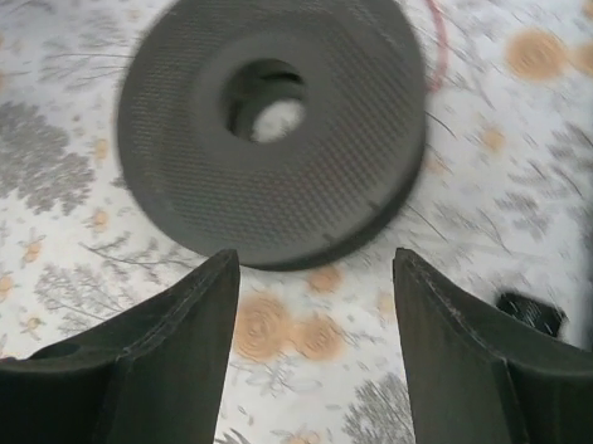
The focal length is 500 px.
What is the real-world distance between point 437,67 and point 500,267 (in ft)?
0.478

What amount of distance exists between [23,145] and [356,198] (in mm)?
307

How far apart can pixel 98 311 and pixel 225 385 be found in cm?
11.3

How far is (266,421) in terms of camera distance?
1.080 ft

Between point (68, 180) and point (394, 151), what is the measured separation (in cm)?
27.2

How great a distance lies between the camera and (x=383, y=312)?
0.322 metres

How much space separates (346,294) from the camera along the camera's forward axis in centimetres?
33.0

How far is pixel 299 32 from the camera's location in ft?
0.983

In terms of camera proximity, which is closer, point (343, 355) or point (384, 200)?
point (384, 200)

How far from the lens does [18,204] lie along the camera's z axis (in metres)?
0.412

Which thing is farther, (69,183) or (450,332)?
(69,183)

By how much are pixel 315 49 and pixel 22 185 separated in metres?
0.276

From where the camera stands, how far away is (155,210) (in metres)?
0.302

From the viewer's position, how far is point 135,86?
0.323 meters

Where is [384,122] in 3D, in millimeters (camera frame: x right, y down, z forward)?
(50, -56, 275)

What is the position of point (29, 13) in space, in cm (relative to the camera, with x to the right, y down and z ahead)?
(-24.3, -19.1, 44.9)

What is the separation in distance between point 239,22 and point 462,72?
157 millimetres

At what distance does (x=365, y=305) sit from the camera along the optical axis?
326mm

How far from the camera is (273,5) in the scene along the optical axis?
0.307 metres

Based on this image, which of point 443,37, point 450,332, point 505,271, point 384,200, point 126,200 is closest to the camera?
point 450,332

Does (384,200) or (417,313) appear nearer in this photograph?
(417,313)

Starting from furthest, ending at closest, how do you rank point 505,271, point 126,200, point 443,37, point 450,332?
point 126,200
point 443,37
point 505,271
point 450,332

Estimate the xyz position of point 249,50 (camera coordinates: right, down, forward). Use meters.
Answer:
(-0.029, -0.107, 0.306)
